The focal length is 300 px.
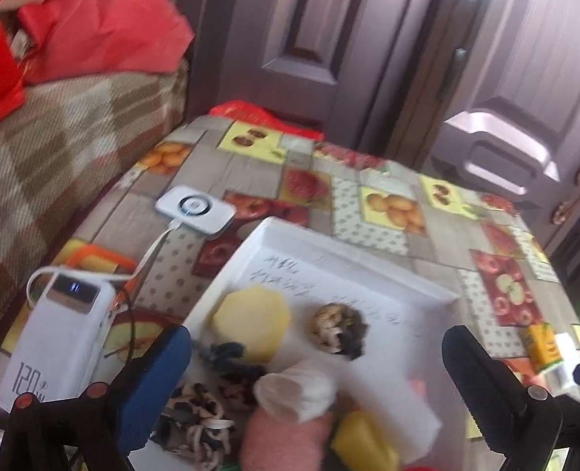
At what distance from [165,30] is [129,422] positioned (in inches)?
22.42

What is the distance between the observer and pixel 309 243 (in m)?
0.342

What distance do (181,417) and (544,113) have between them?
1103 mm

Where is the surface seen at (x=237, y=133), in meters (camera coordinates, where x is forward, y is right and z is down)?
(0.553, -0.103, -0.195)

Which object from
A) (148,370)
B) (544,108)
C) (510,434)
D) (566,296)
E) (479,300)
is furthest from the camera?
(544,108)

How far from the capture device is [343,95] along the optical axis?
766mm

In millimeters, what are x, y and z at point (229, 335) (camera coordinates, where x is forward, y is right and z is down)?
(240, -51, 82)

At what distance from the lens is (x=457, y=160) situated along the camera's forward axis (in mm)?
816

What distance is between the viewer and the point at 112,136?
17.05 inches

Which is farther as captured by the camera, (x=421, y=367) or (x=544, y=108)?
(x=544, y=108)

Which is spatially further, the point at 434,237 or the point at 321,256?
the point at 434,237

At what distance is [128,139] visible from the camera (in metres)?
0.470

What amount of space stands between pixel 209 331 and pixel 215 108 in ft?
2.287

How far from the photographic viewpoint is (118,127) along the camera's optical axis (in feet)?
1.430

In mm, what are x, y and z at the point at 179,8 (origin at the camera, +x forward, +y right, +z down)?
(520, -269, -524)

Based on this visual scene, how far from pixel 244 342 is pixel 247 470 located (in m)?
0.107

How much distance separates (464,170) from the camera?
0.827m

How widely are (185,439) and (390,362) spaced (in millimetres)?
209

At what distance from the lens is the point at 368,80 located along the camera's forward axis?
0.720 metres

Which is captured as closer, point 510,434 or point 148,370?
point 510,434

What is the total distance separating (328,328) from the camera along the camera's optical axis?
0.892 ft

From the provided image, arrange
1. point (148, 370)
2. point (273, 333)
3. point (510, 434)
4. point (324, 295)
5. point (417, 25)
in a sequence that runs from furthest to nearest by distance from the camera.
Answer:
point (417, 25), point (324, 295), point (273, 333), point (148, 370), point (510, 434)

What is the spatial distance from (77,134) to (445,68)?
29.13 inches
